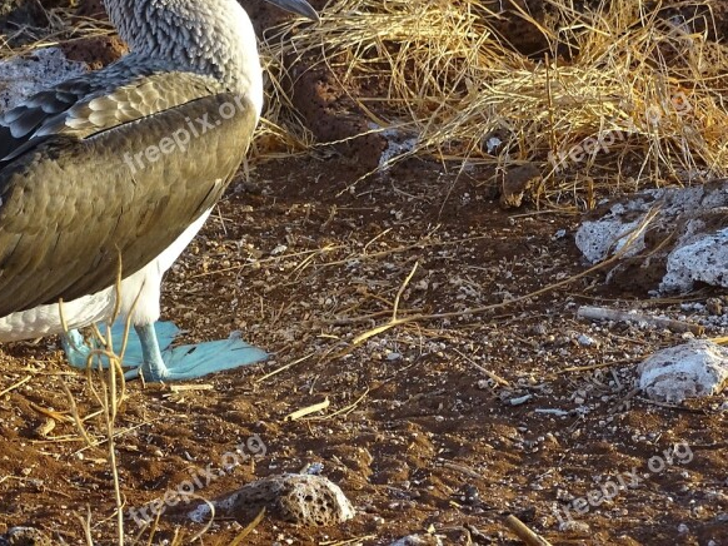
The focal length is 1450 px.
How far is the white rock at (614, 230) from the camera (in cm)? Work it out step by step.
Edges: (574, 236), (644, 236)
Actual size ≈ 25.4 cm
Size in the image = 644 - 574 = 70 px
Distance from the camera = focal length · actual size / size in the image = 1450 · 25.4 / 70 = 526.1 cm
